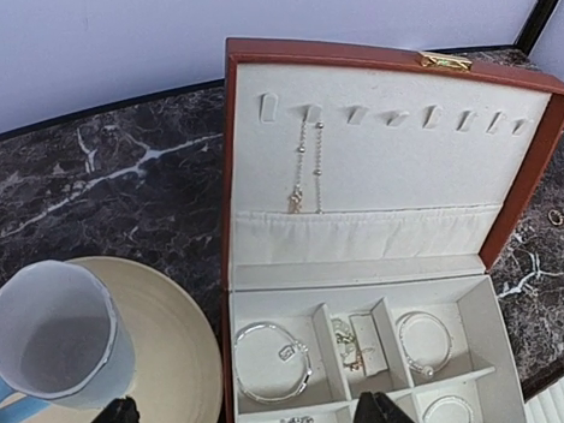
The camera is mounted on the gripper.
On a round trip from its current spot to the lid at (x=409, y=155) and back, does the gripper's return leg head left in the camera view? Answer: yes
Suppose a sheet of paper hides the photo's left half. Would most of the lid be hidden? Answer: no
